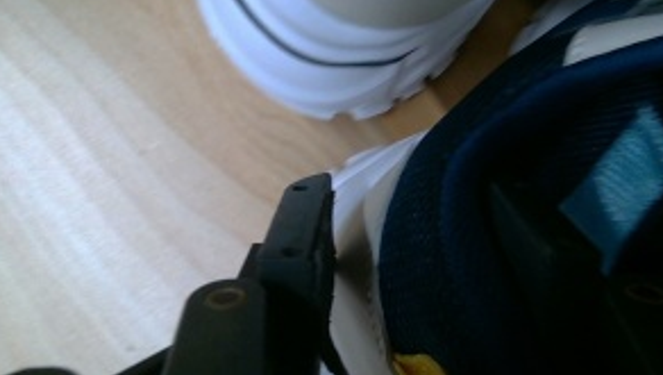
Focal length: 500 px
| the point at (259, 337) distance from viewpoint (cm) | 6 |
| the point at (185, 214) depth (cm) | 17 |
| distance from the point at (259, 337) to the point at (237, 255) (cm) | 12 |
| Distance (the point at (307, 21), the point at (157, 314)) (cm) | 11 |
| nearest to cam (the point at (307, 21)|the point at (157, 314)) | point at (307, 21) |
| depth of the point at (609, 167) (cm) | 9 |
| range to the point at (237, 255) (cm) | 17 |
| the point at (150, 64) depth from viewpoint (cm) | 18 |
